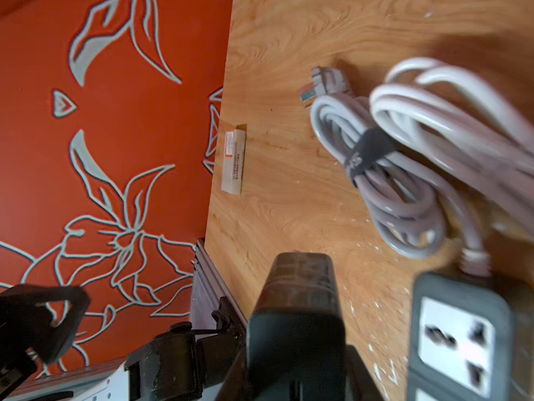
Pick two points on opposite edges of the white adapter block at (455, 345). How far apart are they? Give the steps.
Actual span ≈ 3.6 cm
Opposite edges: (445, 375), (468, 312)
Apparent span = √((468 - 445)² + (375 - 312)²) = 67 px
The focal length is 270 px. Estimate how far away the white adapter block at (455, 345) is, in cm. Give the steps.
Depth = focal length · actual span / apparent span = 270 · 3.6 / 67 = 14.5 cm
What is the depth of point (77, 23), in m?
0.45
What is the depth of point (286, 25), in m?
0.35
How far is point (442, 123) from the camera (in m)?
0.14
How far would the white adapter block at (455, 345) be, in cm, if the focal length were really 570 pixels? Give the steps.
Depth = focal length · actual span / apparent span = 570 · 3.6 / 67 = 30.6 cm
